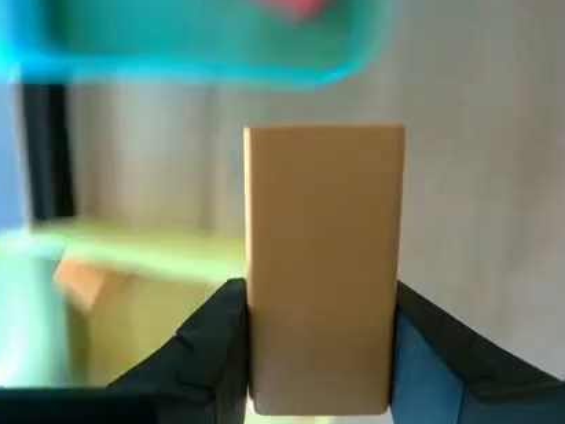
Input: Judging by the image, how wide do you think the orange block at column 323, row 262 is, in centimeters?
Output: 2.8 centimeters.
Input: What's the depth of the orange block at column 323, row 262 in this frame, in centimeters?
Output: 8.4 centimeters.
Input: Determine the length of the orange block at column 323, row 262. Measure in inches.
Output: 2.2 inches.
